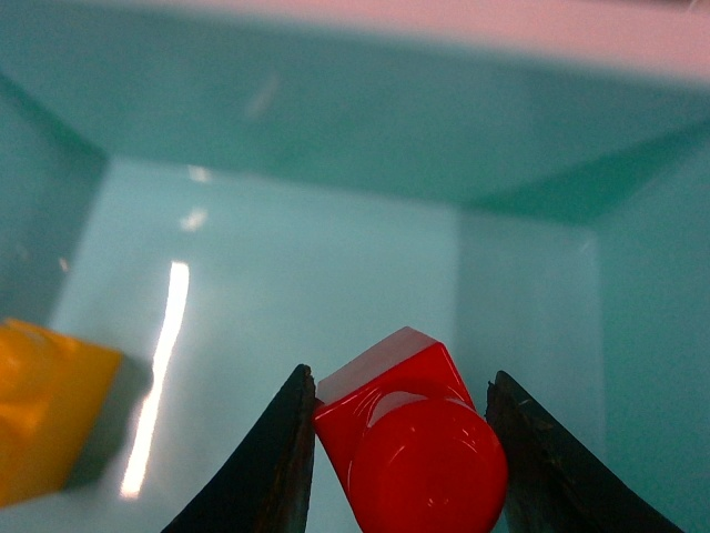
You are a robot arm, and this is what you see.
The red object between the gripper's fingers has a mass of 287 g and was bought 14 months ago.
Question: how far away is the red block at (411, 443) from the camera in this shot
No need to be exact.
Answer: 71 millimeters from the camera.

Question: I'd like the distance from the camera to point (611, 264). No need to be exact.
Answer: Around 207 millimeters.

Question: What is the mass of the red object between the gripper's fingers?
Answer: The red object has a mass of 287 g.

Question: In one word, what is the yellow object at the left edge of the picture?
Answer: Block

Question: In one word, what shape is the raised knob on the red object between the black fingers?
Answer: Round

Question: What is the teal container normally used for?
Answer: Holding or storing things

